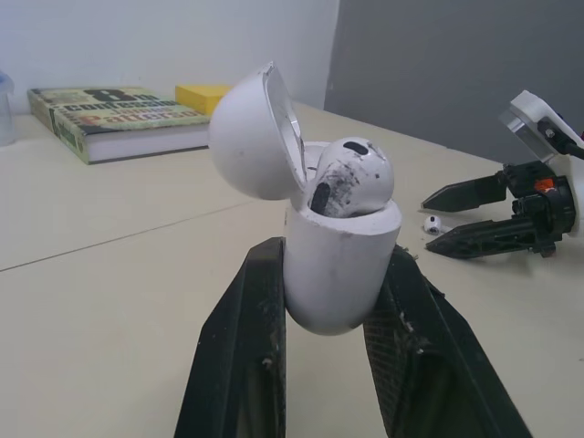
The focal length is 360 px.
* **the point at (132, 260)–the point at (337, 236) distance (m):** 0.21
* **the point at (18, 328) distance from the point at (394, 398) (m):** 0.19
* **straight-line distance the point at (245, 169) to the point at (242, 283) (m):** 0.02
